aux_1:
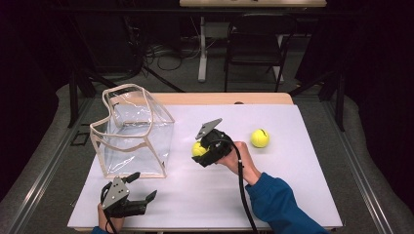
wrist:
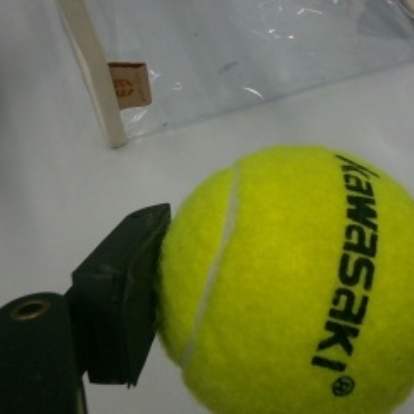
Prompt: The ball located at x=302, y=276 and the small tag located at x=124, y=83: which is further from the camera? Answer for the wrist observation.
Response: The small tag

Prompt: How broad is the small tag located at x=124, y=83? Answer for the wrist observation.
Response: 1.8 cm

